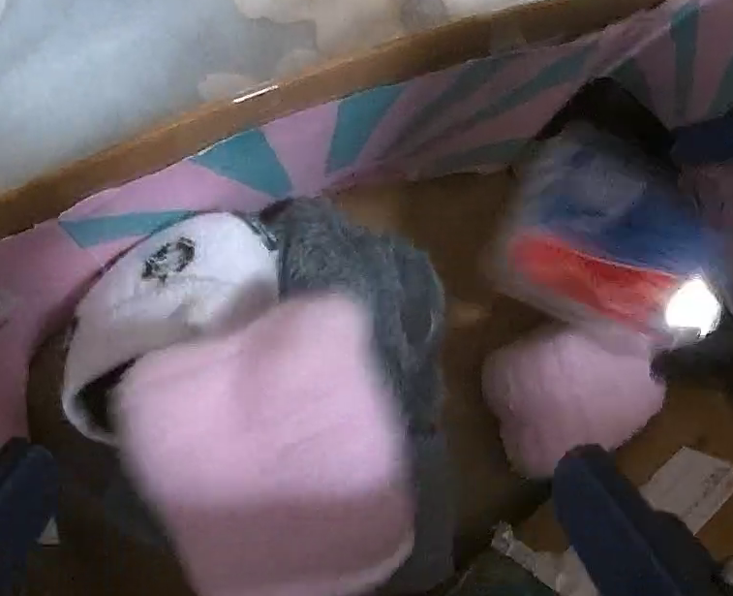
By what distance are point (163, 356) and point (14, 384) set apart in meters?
0.07

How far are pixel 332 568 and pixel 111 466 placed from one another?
0.320 ft

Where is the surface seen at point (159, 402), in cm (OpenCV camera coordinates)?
(-5.0, 2.6, 13.9)

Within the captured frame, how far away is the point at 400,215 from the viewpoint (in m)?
0.25

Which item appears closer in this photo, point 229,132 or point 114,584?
point 229,132

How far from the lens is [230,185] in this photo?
15.4 centimetres

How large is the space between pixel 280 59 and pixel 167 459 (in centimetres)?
17.5

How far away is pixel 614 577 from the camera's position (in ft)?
0.28

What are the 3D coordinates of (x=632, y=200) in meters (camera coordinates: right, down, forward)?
(0.097, -0.035, 0.199)

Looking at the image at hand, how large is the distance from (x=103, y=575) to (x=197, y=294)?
0.416 feet

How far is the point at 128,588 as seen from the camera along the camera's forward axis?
0.20 m

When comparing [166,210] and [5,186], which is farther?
[5,186]

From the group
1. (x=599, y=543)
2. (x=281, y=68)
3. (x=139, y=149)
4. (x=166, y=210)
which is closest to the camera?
(x=599, y=543)

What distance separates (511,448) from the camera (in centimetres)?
24.0

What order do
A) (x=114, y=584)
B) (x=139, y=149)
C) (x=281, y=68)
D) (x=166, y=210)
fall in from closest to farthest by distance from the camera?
(x=139, y=149) → (x=166, y=210) → (x=114, y=584) → (x=281, y=68)

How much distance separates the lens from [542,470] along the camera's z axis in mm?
233

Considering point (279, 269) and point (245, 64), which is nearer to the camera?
point (279, 269)

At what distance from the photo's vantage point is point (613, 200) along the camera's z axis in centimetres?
19.9

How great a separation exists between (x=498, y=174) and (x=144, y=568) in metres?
0.22

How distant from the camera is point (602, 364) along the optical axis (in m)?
0.22

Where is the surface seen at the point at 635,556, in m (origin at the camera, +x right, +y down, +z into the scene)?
(0.043, 0.040, 0.081)

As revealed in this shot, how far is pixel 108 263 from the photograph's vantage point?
15.4cm

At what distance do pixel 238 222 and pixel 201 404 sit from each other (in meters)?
0.05
